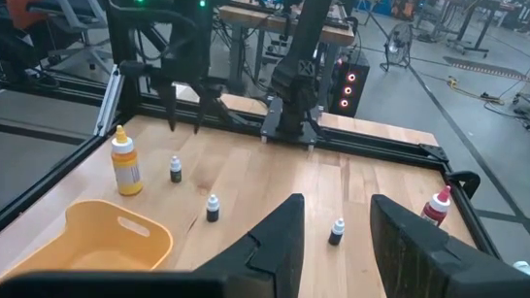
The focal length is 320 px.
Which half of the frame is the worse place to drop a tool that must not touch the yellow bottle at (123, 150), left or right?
left
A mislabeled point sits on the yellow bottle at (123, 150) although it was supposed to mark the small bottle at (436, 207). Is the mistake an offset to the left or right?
left
